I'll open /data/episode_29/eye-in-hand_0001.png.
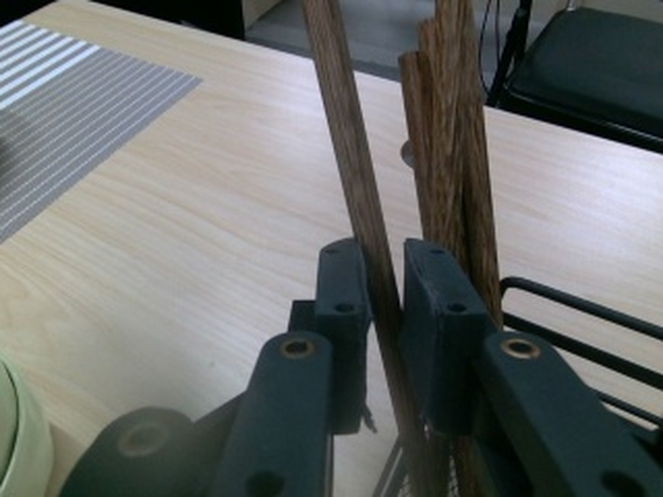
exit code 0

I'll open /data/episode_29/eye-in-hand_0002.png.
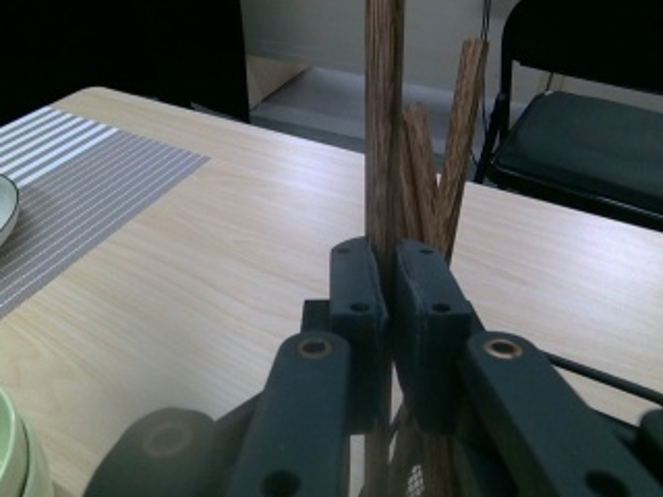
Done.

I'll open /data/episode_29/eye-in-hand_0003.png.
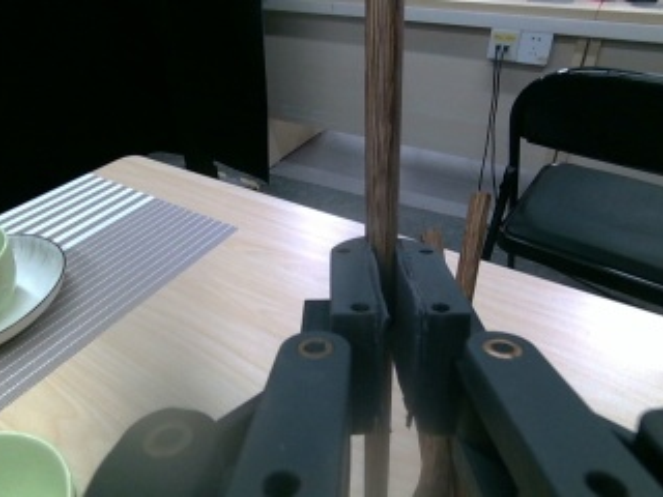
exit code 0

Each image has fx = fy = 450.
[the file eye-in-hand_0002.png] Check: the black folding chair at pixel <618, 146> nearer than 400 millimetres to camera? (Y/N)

N.

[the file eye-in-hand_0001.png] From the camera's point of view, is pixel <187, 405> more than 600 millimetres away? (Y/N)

N.

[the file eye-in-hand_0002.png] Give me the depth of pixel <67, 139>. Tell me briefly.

Approximately 556 millimetres.

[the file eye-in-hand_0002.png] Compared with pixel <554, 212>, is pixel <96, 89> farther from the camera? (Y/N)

Y.

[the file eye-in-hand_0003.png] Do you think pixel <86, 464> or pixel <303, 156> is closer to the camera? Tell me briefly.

Pixel <86, 464> is the nearer one.

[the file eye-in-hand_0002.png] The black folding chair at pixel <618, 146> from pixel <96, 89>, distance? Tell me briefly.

It's about 954 millimetres.

